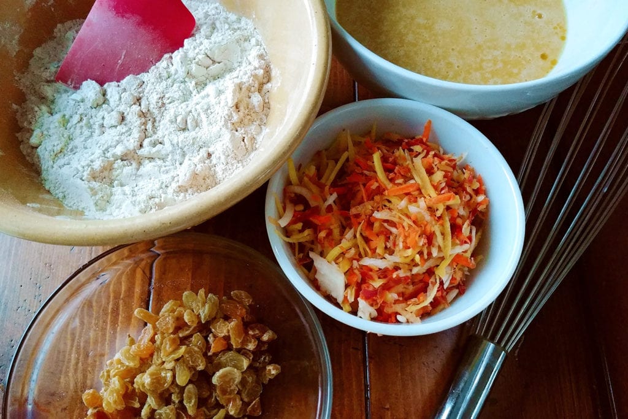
**please estimate depth for the white ceramic bowl at column 452, row 142
A: 0.46 metres B: 0.74 metres**
A

**Please compute the straight-line distance between the white ceramic bowl at column 452, row 142 and the bowl rim at column 387, row 326.
A: 0.42 metres B: 0.12 metres C: 0.23 metres**
B

**Given the bowl rim at column 387, row 326 and the surface at column 530, row 199, return the one farther from the camera.
A: the surface at column 530, row 199 B: the bowl rim at column 387, row 326**
A

**Looking at this photo, what's the depth of the surface at column 141, row 125?
A: 0.43 metres B: 0.63 metres**
A

**how far away is the surface at column 141, row 125 from the surface at column 530, row 199
A: 0.61 metres B: 0.97 metres C: 0.39 metres D: 0.24 metres**
D

